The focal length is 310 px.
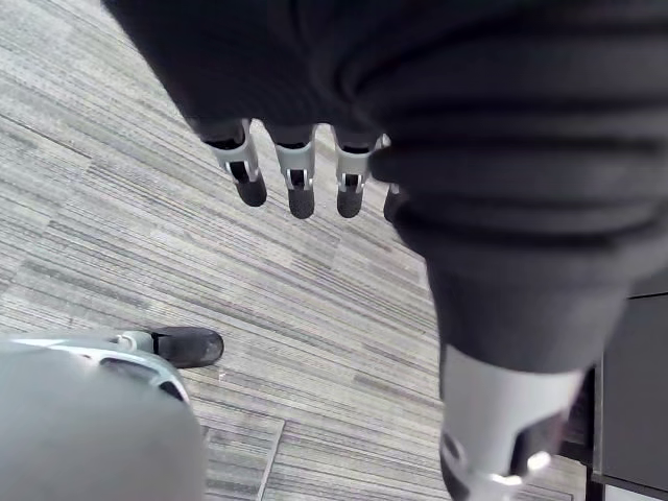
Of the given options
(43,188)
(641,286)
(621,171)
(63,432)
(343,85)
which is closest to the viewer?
(621,171)

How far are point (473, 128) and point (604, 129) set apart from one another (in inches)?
0.67

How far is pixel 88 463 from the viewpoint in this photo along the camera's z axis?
0.346ft

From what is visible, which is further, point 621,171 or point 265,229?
point 265,229

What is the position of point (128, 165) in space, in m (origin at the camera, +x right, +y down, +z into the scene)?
(-0.366, -0.165, 0.539)

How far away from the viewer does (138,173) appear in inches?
21.36

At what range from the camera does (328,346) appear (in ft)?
2.122

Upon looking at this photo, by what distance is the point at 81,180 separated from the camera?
0.504m

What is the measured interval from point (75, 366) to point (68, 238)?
465 mm

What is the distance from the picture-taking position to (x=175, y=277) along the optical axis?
1.778 feet

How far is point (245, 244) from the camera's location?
606 mm

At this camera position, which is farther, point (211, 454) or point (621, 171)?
point (211, 454)

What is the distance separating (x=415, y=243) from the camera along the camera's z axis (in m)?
0.065

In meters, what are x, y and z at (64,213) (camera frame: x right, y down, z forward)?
(-0.432, -0.075, 0.487)

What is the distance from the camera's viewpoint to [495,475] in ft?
0.230

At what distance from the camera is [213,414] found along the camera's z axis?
0.532 metres

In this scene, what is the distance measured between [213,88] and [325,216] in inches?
24.34

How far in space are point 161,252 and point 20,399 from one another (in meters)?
0.476

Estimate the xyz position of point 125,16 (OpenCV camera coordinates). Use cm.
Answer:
(-4.4, -4.9, 6.3)

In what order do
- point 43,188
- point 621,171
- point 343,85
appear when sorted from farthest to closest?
point 43,188, point 343,85, point 621,171

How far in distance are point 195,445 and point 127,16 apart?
17.0cm

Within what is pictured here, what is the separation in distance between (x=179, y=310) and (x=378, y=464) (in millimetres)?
497
